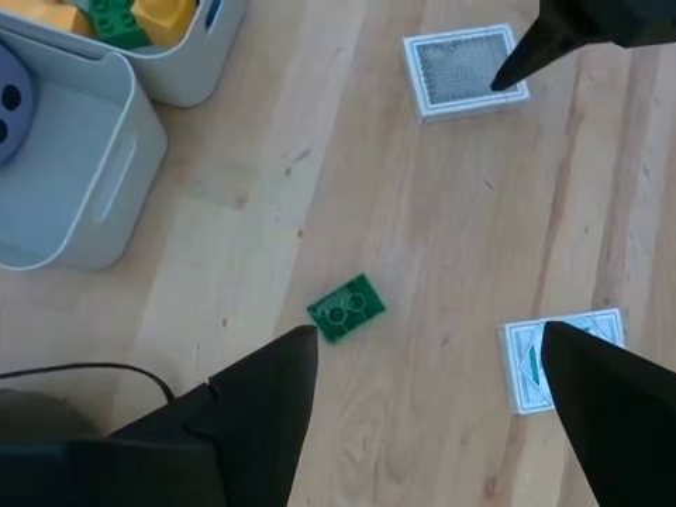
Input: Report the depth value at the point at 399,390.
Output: approximately 0.331 meters
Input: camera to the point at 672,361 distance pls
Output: approximately 0.335 meters
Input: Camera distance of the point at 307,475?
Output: approximately 0.321 meters
